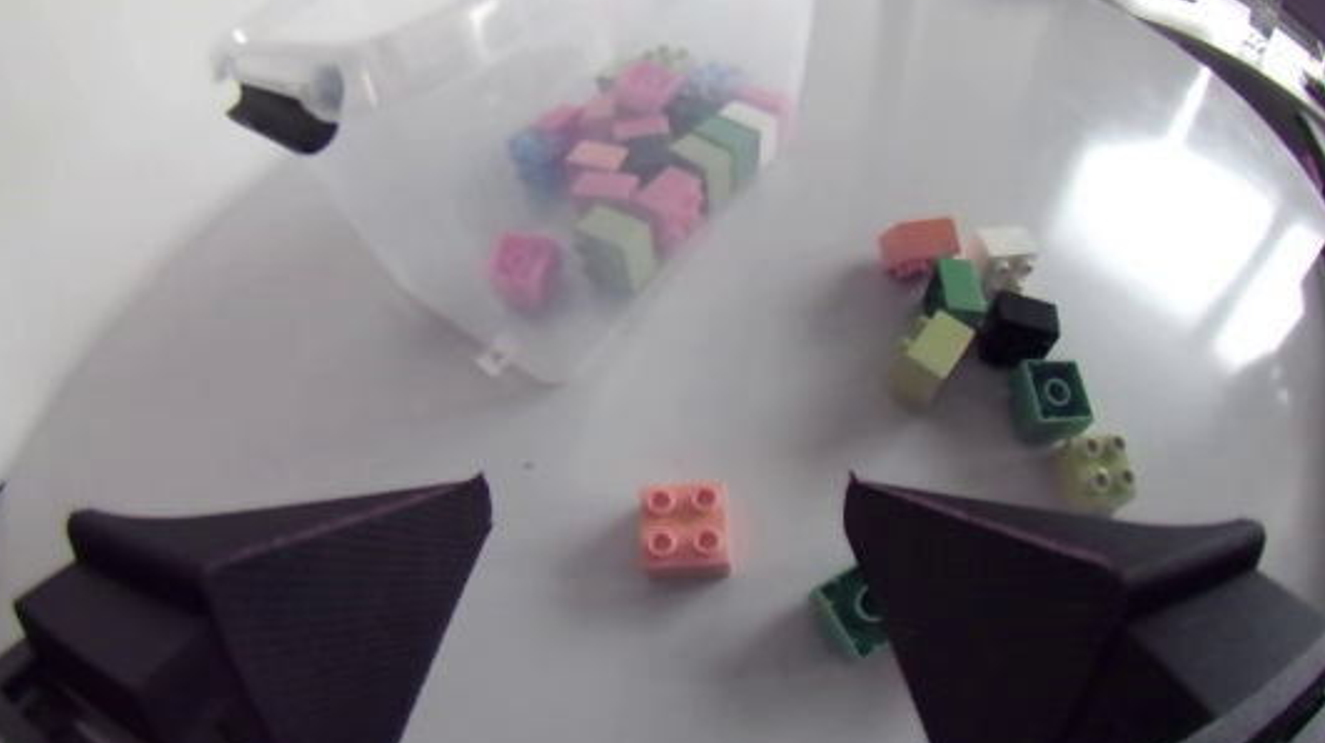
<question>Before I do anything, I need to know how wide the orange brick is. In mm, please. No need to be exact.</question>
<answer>32 mm</answer>
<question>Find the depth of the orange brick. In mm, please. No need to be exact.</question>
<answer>191 mm</answer>
